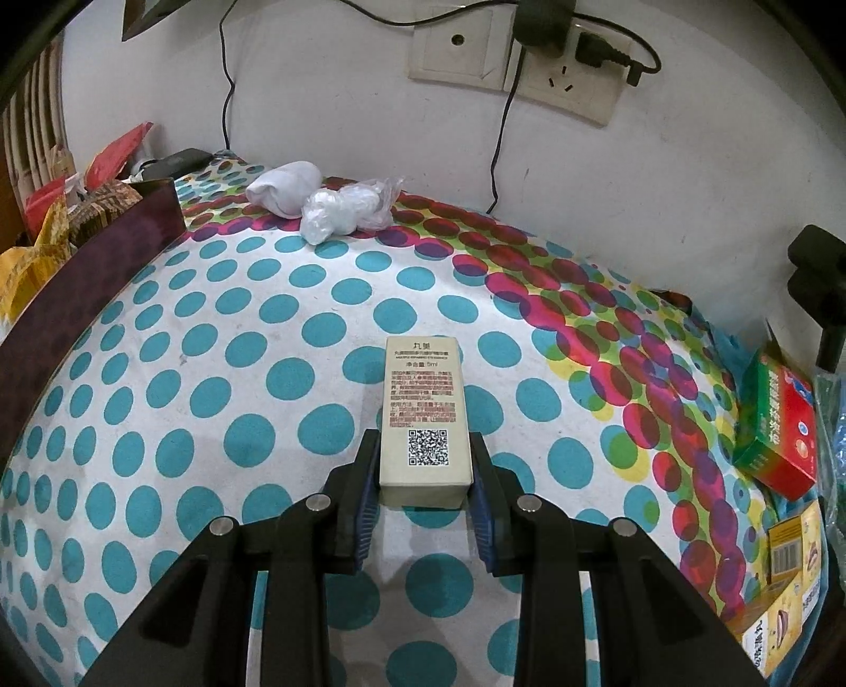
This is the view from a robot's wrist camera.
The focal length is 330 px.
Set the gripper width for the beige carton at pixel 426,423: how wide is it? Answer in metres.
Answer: 0.028
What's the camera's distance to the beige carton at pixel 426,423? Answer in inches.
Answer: 4.2
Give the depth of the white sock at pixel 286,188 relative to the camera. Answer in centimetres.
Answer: 21.1
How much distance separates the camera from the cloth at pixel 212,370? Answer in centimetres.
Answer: 14.3
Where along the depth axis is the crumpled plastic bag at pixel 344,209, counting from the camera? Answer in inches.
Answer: 8.1
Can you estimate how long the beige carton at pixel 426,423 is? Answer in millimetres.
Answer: 65
